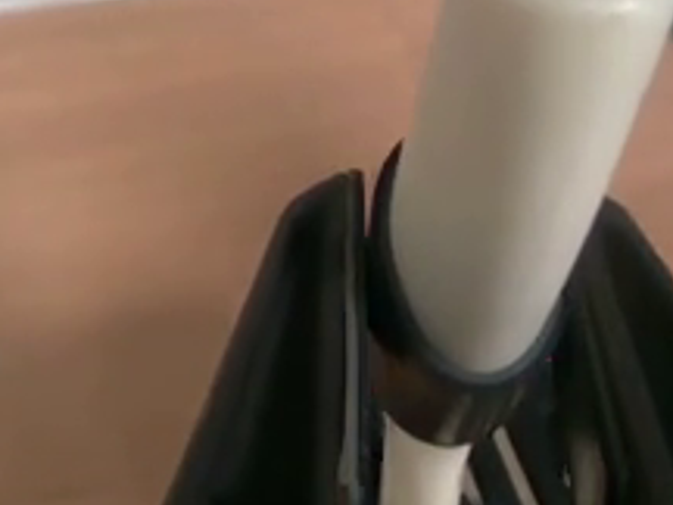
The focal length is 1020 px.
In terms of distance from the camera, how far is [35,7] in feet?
2.059

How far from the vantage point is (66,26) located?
614mm

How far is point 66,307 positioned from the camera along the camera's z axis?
19.84 inches

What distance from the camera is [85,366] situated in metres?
0.486

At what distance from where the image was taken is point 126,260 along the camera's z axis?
52.4cm

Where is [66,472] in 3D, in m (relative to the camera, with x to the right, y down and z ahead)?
(-0.119, 0.097, 0.455)

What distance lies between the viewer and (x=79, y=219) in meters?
0.535

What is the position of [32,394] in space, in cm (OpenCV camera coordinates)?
(-13.9, 6.5, 47.4)

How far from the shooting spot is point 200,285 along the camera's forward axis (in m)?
0.521

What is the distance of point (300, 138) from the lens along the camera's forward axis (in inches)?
23.09

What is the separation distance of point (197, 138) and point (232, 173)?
3.1 centimetres

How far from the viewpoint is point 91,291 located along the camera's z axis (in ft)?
1.675

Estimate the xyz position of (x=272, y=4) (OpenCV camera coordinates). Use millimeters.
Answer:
(-39, -157, 648)
